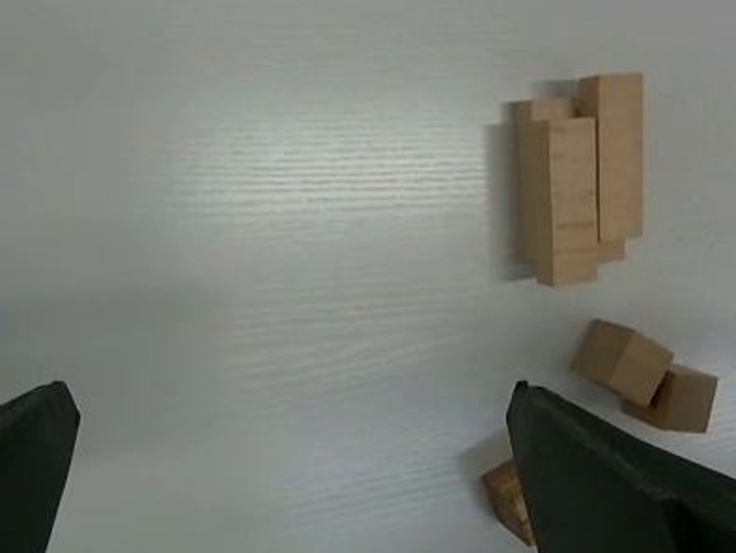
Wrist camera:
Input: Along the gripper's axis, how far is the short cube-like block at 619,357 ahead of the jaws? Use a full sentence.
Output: Along where the gripper points, the separation between its tips and the short cube-like block at 619,357 is 0.124 meters.
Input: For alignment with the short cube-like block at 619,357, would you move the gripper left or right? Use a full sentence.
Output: With respect to the fingers, the short cube-like block at 619,357 is located on the right.
